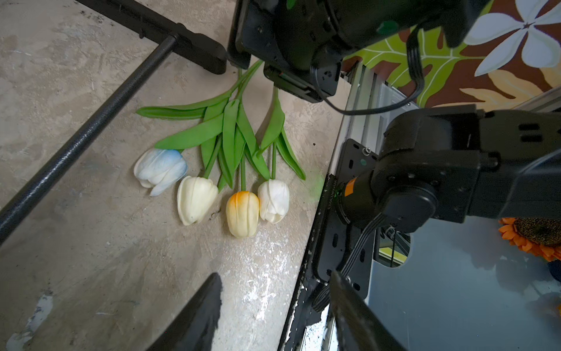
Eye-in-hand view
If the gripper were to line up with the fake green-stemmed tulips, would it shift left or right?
I'm going with left.
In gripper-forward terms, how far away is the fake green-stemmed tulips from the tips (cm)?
Still 9.1 centimeters.
